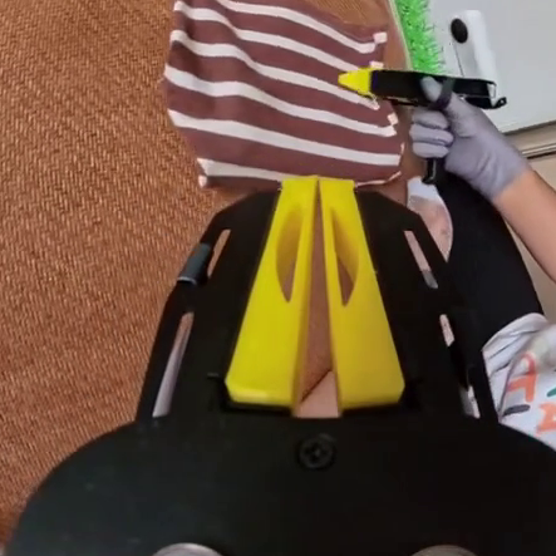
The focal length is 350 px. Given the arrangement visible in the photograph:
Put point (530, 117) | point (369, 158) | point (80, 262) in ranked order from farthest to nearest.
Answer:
1. point (530, 117)
2. point (369, 158)
3. point (80, 262)

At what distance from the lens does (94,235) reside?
0.291m

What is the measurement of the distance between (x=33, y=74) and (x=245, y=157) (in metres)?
0.233

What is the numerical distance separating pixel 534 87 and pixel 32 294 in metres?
1.977

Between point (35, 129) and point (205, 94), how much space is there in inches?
7.13

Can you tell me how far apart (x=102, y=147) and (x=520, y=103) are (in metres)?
1.875

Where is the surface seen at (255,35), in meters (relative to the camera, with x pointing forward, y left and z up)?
(0.381, 0.037, 0.306)

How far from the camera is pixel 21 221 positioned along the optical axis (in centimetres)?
25.0

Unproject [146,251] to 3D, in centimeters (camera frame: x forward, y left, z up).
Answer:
(32.2, 12.3, 2.0)

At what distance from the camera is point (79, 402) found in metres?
0.277

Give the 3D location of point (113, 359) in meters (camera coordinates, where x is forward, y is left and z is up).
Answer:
(0.300, 0.144, -0.077)

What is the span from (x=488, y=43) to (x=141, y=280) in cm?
192.2

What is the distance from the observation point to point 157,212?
0.327 metres

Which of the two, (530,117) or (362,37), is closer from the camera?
(362,37)

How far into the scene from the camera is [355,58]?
0.503m

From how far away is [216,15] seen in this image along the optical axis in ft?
1.111

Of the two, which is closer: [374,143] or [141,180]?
[141,180]

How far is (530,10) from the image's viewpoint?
106.4cm

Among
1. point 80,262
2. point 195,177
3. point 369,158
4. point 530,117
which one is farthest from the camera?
point 530,117

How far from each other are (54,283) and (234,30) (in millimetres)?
346

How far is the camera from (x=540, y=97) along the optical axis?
1.252 meters

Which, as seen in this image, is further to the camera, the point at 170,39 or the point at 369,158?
the point at 369,158

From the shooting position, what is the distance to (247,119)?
373 millimetres
